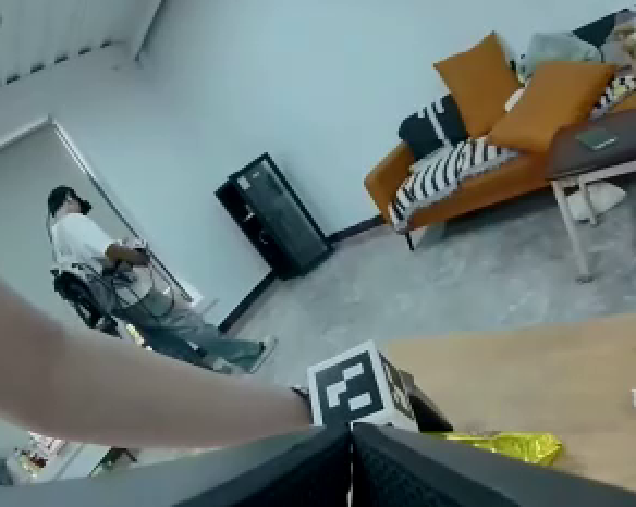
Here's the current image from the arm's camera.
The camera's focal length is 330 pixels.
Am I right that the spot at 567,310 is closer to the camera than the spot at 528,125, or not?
yes
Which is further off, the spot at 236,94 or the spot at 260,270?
the spot at 260,270
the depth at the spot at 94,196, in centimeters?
approximately 257 cm
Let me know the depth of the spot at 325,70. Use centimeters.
approximately 210 cm
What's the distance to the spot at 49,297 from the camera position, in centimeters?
approximately 222 cm
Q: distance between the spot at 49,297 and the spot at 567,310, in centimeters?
approximately 322 cm
